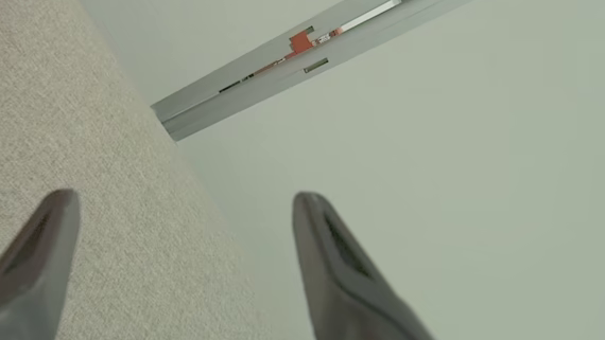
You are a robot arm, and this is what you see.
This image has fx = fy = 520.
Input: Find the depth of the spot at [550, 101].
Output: 818 mm
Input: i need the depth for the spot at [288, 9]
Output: 711 mm
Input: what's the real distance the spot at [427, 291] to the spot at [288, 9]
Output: 566 mm
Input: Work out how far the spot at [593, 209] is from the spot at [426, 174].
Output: 268 mm
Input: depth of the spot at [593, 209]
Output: 922 mm
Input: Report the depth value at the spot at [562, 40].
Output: 774 mm
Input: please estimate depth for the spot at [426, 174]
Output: 865 mm
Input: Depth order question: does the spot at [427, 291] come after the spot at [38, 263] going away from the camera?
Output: Yes
